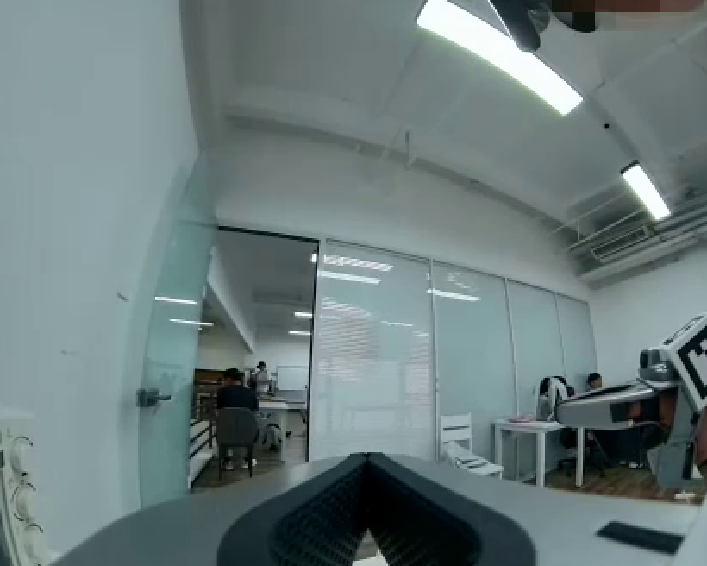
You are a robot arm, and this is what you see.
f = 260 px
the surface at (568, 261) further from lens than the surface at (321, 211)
yes
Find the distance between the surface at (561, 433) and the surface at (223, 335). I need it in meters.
5.05
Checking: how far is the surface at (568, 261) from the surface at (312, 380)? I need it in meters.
4.38
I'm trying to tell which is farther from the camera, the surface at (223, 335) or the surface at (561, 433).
surface at (223, 335)
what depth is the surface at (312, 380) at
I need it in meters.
1.90
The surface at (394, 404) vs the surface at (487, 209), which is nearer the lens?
surface at (394, 404)
